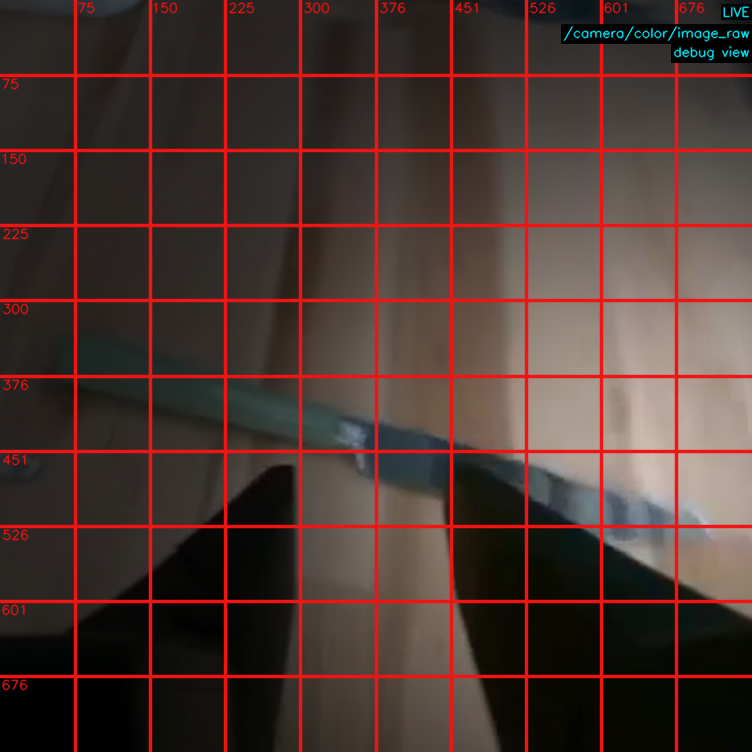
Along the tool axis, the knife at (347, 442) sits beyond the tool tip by 11 cm.
